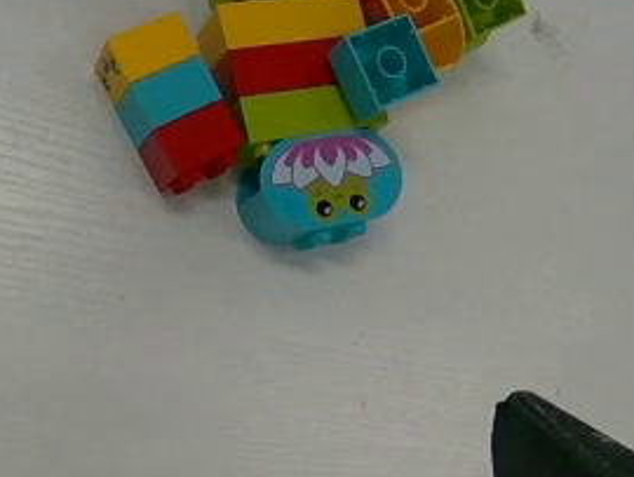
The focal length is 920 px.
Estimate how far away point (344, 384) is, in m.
0.389
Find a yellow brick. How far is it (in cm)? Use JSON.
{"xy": [158, 43], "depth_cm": 34.8}
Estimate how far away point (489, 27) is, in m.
0.396
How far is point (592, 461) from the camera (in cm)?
10.9
